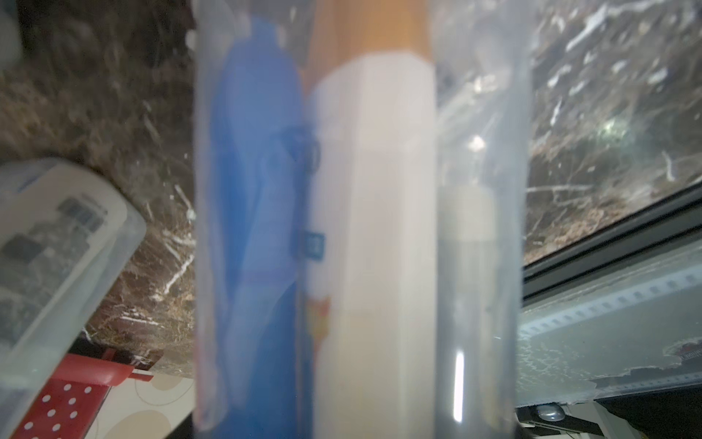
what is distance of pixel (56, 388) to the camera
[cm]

29.5

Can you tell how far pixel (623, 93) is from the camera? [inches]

4.3

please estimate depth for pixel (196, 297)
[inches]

9.6

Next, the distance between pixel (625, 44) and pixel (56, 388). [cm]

56.4

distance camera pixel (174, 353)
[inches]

14.2

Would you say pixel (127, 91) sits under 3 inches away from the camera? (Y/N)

N

